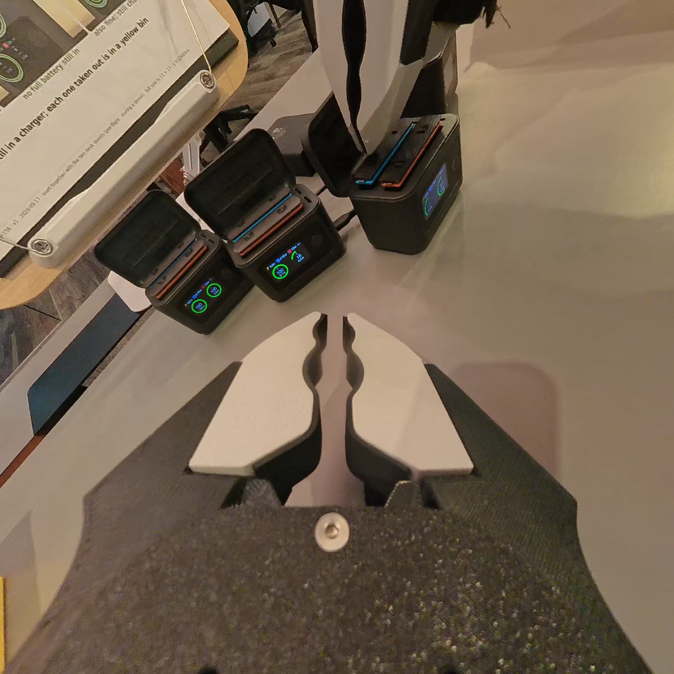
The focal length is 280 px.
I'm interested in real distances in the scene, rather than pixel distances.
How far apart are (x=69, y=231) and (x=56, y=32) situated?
0.474ft

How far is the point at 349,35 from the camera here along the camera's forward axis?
0.136 meters

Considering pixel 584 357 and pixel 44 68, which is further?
pixel 44 68

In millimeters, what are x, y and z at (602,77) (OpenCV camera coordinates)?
(192, -188, 205)

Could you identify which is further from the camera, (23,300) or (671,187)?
(23,300)

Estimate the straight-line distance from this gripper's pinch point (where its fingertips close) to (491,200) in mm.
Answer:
148

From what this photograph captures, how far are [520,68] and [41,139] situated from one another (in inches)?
15.44

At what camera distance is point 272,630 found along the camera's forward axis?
0.039m

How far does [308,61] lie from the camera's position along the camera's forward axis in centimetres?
49.2

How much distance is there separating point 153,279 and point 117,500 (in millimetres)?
217

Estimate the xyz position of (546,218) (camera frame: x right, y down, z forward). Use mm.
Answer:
(128, -72, 173)

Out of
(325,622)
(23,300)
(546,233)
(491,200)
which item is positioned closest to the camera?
(325,622)

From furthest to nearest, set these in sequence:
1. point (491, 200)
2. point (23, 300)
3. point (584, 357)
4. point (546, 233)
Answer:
point (23, 300)
point (491, 200)
point (546, 233)
point (584, 357)

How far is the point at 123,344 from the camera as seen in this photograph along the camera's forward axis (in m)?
0.322

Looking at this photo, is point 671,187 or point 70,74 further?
point 70,74

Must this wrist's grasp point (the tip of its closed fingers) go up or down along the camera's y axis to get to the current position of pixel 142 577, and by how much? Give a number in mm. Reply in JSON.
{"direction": "down", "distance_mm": 46}

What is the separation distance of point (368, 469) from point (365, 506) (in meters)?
0.090

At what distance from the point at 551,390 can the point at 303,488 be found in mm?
137

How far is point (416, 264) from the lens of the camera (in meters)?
0.199

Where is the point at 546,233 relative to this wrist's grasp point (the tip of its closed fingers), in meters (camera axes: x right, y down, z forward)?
(0.126, -0.052, 0.025)

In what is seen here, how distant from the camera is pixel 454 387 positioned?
0.086 meters

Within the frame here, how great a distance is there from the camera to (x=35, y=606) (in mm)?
197

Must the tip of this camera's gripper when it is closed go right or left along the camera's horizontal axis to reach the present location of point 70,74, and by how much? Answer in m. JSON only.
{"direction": "left", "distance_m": 0.201}

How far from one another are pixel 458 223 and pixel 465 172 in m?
0.053

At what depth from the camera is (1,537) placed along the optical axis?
9.66 inches

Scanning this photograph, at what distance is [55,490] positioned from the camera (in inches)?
9.63

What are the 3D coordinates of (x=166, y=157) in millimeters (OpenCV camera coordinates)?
(-152, -160, 252)
